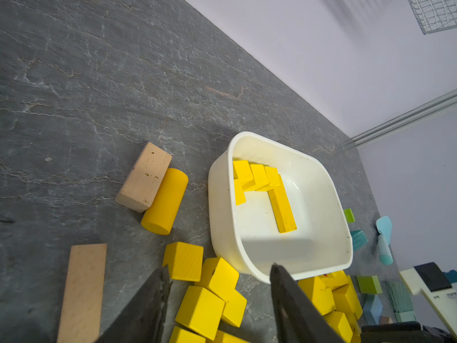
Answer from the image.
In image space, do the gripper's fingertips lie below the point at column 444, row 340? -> No.
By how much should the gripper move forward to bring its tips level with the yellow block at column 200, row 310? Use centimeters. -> 3.8 centimetres.
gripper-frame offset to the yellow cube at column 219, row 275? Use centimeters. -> Right 0.5 centimetres, down 9.0 centimetres, forward 6.6 centimetres.
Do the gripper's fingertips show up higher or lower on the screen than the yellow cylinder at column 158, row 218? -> Lower.
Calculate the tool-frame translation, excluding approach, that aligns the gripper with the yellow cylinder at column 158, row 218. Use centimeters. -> Left 5.3 centimetres, down 3.3 centimetres.
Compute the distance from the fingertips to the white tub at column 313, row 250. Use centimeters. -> 31.1 centimetres.
